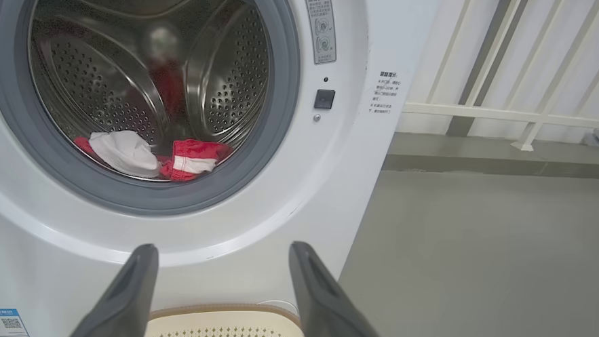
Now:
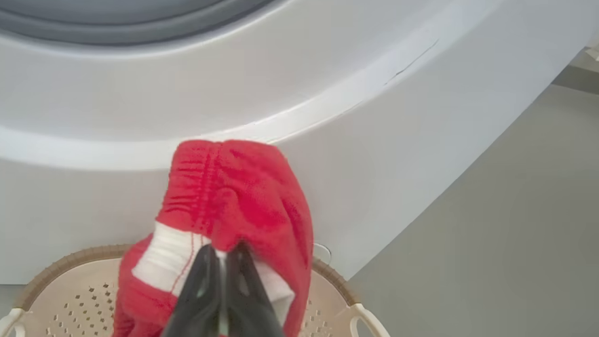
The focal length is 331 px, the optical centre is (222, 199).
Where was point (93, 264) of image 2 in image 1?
[154, 321]
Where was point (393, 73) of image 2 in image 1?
[293, 208]
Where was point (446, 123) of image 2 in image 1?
[328, 226]
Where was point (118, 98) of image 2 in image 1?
[177, 229]
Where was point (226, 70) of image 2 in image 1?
[223, 214]
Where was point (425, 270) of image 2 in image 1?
[385, 327]
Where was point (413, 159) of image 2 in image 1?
[321, 244]
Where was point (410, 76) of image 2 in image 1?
[300, 209]
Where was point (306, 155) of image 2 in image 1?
[266, 248]
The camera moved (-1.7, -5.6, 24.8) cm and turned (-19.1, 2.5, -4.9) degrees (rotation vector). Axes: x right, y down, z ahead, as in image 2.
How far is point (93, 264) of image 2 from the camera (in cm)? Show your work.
In image 1: (154, 321)
Lens distortion: small
Without the rotation = (154, 321) rotated by (19.1, -2.5, 4.9) degrees = (138, 200)
Parallax in y = 200 - 264 = -64 px
Pixels from centre = 200 - 199 = 1 px
Depth = (focal length * move down - pixels from centre * move ahead) / parallax = (331 * (-5.6) - 1 * 24.8) / (-64) = (-1853.6 - 24.8) / (-64) = -1878.4 / (-64) = 29.4 cm
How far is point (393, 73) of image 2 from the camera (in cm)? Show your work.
In image 1: (293, 208)
Lens distortion: small
Without the rotation = (293, 208) rotated by (19.1, -2.5, 4.9) degrees = (285, 101)
Parallax in x = 285 - 393 = -108 px
Pixels from centre = 285 - 222 = 63 px
Depth = (focal length * move right - pixels from centre * move ahead) / parallax = (331 * (-1.7) - 63 * 24.8) / (-108) = (-562.7 - 1562.4) / (-108) = -2125.1 / (-108) = 19.7 cm
